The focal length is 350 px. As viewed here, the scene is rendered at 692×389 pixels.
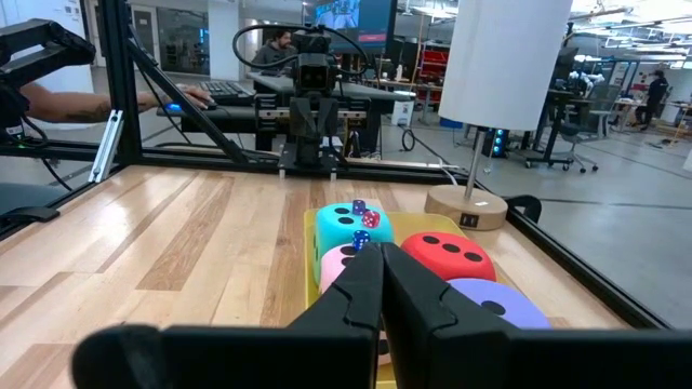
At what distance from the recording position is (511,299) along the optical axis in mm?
274

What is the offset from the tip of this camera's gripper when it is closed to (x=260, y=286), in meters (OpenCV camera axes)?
(-0.109, 0.080, 0.278)

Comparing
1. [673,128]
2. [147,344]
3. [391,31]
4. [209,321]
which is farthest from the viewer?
[673,128]

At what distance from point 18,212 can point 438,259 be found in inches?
21.32

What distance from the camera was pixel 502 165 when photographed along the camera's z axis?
428.1 centimetres

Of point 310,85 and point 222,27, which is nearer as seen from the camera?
point 310,85

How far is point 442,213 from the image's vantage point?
23.73 inches

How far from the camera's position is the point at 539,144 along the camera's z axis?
4.695 meters

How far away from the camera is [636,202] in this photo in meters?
3.505

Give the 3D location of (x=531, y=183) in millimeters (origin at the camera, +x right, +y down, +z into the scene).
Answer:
(1948, -149, 3774)

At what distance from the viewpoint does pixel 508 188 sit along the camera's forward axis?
345.5 centimetres

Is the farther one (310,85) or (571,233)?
(571,233)

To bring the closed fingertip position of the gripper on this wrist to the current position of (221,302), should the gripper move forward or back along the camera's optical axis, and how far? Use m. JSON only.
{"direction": "forward", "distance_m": 0.249}

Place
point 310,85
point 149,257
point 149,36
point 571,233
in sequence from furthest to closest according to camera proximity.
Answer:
point 149,36 → point 571,233 → point 310,85 → point 149,257

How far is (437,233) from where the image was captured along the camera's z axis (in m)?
0.369

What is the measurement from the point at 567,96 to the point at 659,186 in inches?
60.41

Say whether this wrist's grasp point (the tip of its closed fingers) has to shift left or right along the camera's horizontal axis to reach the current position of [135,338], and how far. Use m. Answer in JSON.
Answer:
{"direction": "left", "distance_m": 0.032}

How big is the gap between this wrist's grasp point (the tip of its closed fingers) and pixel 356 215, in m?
0.279

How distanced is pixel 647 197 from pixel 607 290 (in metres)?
4.301

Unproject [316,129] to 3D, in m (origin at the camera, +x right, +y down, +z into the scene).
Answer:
(-0.049, -0.101, 0.528)

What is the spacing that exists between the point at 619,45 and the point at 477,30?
5633 millimetres

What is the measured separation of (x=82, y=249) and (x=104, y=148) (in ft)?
0.958

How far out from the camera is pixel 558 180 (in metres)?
3.936

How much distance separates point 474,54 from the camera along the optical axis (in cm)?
50.4

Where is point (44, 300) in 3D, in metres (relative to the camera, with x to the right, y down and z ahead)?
(-0.288, 0.098, 0.331)

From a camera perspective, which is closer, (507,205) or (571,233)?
(507,205)

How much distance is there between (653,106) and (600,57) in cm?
103.5
